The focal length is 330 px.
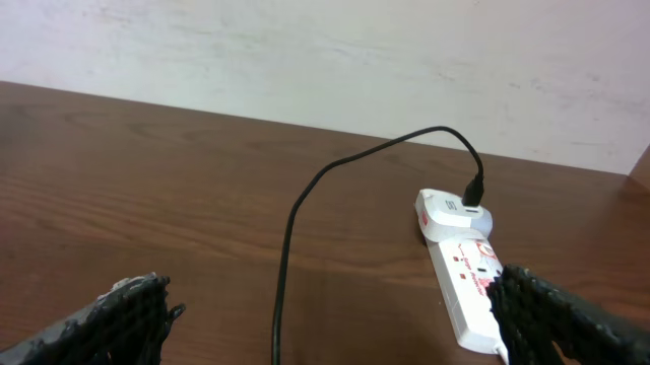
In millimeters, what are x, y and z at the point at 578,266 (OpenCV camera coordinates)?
(286, 95, 364)

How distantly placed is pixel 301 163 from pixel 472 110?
32.2cm

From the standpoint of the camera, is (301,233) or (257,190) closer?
(301,233)

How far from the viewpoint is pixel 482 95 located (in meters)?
0.56

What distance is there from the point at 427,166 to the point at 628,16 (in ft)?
1.19

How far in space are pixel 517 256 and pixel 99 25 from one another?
701mm

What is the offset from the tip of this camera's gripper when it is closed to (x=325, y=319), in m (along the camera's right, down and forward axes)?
(0.003, 0.080, 0.176)

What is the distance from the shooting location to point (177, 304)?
267mm

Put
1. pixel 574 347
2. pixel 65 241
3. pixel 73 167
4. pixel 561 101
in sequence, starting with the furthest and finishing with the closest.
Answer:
pixel 561 101 > pixel 73 167 > pixel 65 241 > pixel 574 347

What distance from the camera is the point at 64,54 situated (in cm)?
56.8

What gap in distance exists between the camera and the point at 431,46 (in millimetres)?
525

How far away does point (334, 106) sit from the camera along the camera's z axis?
0.59 meters

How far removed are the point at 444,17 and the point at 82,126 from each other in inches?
22.93

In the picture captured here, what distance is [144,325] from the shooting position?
0.09 metres

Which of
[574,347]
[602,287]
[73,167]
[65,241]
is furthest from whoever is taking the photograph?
[73,167]

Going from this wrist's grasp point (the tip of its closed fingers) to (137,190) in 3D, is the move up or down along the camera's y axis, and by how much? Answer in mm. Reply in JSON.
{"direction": "up", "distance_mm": 24}

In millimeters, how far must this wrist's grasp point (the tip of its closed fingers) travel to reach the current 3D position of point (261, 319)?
192

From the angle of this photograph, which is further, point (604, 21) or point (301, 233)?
point (604, 21)

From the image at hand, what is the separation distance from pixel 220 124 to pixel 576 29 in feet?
1.91

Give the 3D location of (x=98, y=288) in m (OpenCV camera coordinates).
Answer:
(-0.185, 0.089, 0.270)

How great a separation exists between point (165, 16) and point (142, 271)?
1.405 ft

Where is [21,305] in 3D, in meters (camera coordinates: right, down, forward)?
(-0.230, 0.096, 0.251)

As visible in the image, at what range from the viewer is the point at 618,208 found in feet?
1.60

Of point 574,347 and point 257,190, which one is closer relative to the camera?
point 574,347

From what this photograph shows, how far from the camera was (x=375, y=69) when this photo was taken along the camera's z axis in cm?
55.0

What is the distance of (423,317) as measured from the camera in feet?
0.93

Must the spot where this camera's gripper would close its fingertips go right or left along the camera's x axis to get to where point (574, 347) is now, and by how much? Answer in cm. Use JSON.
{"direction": "right", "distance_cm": 4.8}
